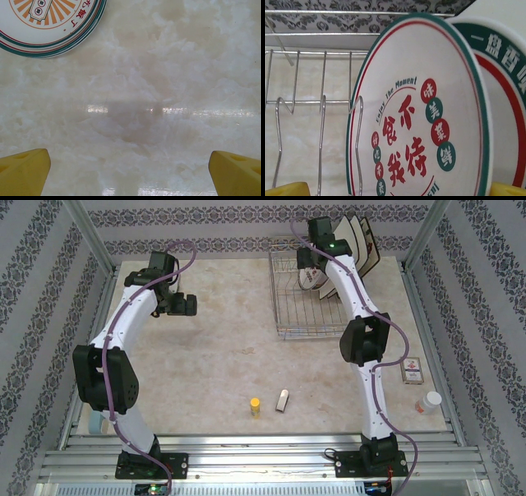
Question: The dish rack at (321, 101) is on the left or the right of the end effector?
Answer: left

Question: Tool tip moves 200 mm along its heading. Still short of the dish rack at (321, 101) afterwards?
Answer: no

